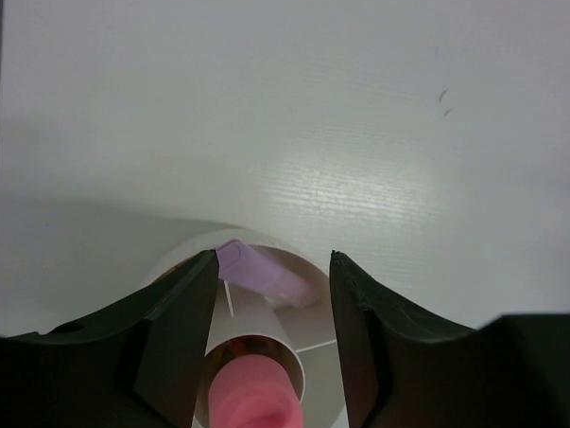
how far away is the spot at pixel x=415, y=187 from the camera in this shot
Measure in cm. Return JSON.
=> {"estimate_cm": 33.6}
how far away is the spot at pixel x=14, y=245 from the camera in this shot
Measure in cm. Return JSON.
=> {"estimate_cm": 26.6}
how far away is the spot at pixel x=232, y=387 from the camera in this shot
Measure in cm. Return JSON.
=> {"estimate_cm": 16.7}
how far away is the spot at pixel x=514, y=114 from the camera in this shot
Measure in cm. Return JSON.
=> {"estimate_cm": 35.4}
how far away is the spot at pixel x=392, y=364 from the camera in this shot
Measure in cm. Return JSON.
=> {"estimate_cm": 6.5}
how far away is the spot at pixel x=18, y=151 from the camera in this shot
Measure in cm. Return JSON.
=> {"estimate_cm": 26.1}
